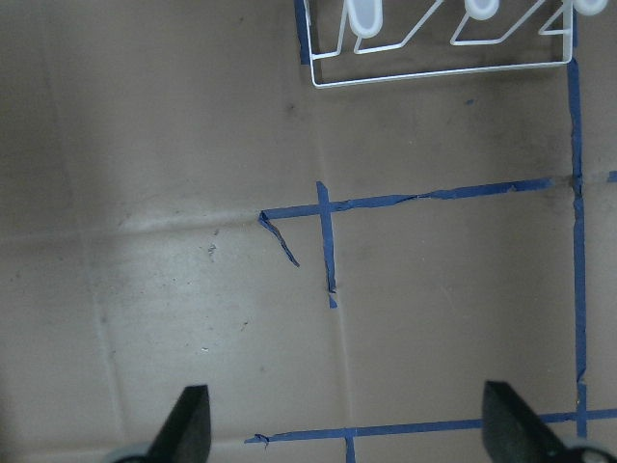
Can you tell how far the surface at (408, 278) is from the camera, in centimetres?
44.4 cm
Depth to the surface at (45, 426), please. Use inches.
19.6 in
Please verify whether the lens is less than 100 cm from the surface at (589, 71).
yep
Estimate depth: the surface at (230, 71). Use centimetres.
42.1 cm
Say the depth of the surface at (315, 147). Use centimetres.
42.8 cm
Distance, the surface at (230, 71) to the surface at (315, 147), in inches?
4.2 in
